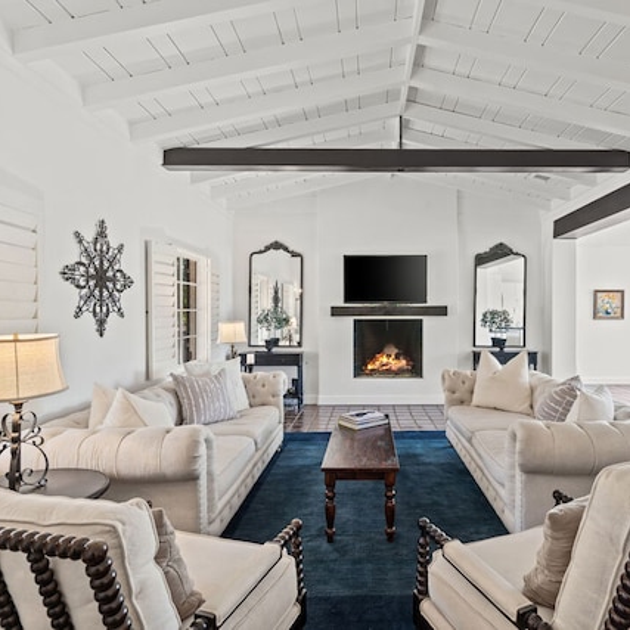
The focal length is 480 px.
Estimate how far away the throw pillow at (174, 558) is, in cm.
130.7
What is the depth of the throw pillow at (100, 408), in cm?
276.0
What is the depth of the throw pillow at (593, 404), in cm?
278.9
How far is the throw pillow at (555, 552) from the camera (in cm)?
132.1
